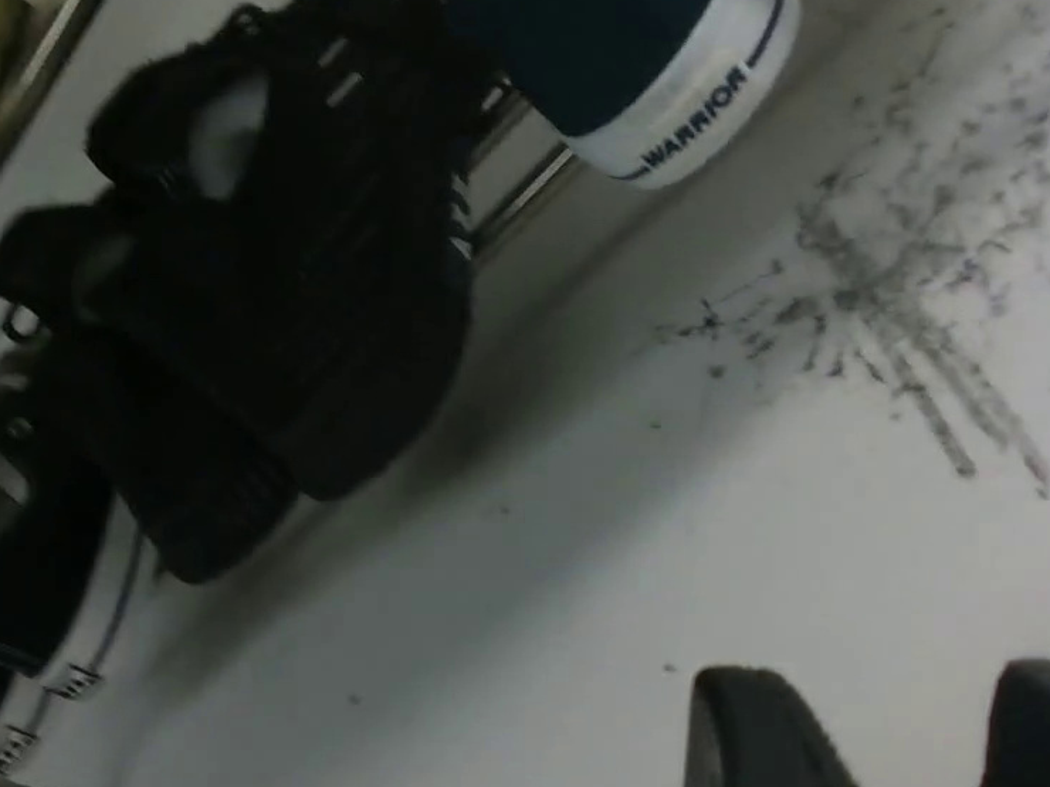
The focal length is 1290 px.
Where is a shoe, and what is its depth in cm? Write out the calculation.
Position in the image: (636, 27)
Endpoints: (494, 60), (786, 60)
Size in pixels = 786 - 494 = 292 px
Physical size ~ 7.6 cm
Depth = focal length * physical size / size in pixels = 1290 * 7.6 / 292 = 33.6 cm
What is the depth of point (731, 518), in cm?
35.9
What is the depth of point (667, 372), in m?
0.410
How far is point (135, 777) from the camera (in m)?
0.652
